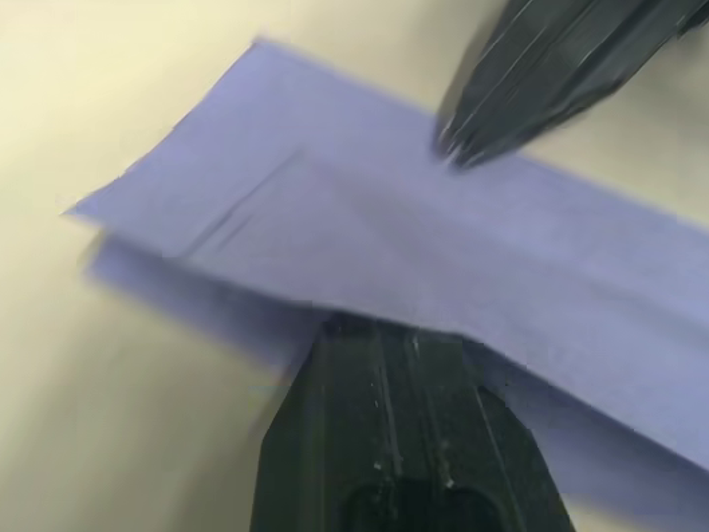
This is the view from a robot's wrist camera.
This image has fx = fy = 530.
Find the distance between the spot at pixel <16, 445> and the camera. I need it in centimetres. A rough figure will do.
Approximately 8 centimetres.
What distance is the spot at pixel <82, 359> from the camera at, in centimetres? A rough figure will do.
Its depth is about 9 centimetres.
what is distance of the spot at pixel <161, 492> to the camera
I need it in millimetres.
Depth: 81 millimetres.
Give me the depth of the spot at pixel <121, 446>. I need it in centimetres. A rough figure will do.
It's 8 centimetres away.
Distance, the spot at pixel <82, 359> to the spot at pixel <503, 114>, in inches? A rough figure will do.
Somewhere around 4 inches.
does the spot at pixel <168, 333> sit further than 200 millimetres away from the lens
no
